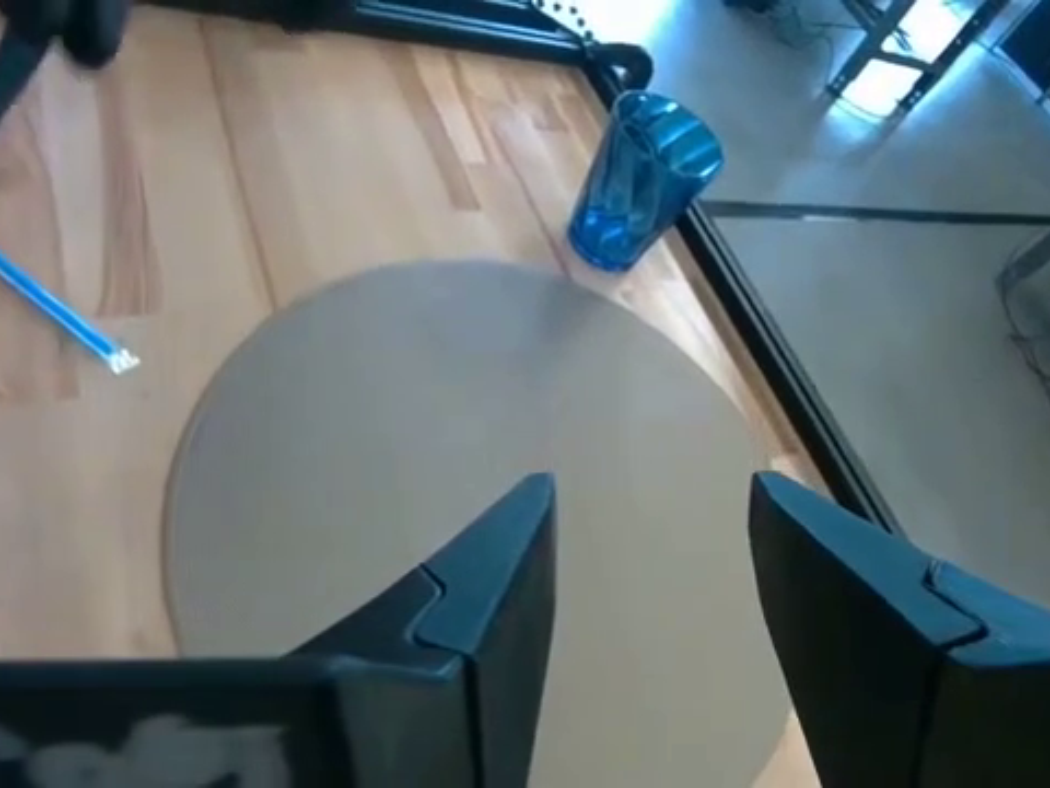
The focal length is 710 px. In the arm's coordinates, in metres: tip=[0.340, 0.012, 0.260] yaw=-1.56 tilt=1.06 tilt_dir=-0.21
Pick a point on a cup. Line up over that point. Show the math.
Cup: pixel (644, 176)
Going straight down, the gripper lands at: (400, 781)
Offset right in the image ~ 0.091 m
Offset up in the image ~ 0.368 m
Image right, in the arm's axes = (cos(yaw), sin(yaw)) = (cos(-1.56), sin(-1.56)) = (0.011, -1.000)
Image up, in the arm's axes = (-sin(yaw), cos(yaw)) = (1.000, 0.011)
Move = offset right * image right + offset up * image up = 0.091 * (0.011, -1.000) + 0.368 * (1.000, 0.011) = (0.369, -0.087) m
New position = tip + move = (0.340, 0.012) + (0.369, -0.087) = (0.709, -0.075) m
Length of the move = sqrt(0.369**2 + (-0.087)**2) = 0.379 m
Lined up already (within 0.02 m)? 0.379 >= 0.02, so no
